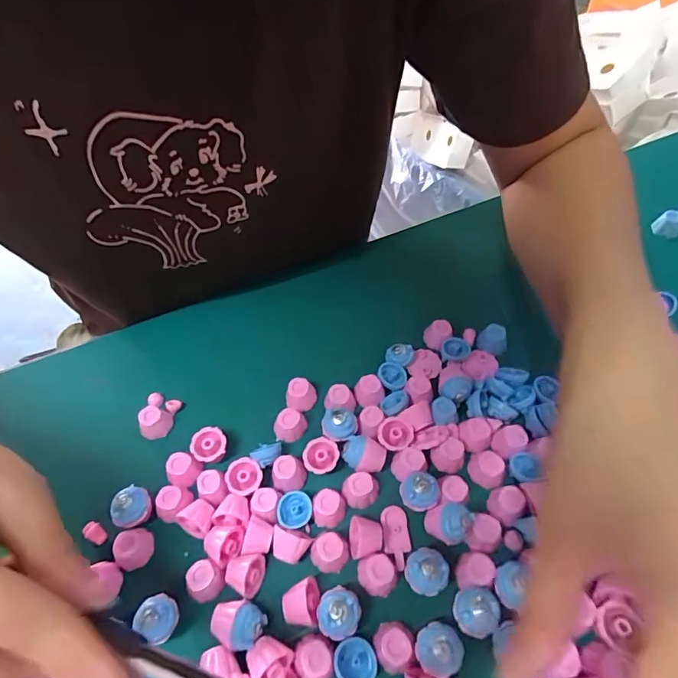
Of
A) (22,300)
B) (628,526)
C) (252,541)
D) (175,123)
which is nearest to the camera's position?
(628,526)

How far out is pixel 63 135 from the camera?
19.6 cm

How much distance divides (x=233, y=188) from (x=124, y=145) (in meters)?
0.061

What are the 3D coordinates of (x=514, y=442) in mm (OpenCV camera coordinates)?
(102, 60, 258)

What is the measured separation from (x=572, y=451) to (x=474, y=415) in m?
0.111

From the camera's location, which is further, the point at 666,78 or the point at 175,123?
the point at 666,78

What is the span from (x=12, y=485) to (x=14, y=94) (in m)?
0.156

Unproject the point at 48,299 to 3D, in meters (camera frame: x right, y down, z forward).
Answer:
(-0.910, -0.124, 1.381)

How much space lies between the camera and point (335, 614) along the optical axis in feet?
0.668

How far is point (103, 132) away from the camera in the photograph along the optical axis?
0.651 ft

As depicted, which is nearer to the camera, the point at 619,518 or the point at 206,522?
the point at 619,518

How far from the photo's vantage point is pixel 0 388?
0.891ft

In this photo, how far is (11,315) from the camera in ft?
4.264

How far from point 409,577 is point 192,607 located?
11.1cm

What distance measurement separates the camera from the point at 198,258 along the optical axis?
287 mm

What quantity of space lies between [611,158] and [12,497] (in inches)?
13.72

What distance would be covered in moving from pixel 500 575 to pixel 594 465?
0.321 ft

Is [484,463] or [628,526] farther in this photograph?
[484,463]

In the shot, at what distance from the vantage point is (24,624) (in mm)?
139

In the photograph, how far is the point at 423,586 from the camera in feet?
0.699

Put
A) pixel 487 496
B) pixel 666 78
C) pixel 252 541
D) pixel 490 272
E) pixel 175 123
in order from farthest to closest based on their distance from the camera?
1. pixel 666 78
2. pixel 490 272
3. pixel 487 496
4. pixel 252 541
5. pixel 175 123

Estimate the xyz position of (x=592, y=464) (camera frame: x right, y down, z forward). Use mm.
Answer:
(87, 43, 152)

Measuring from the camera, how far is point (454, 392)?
10.80 inches
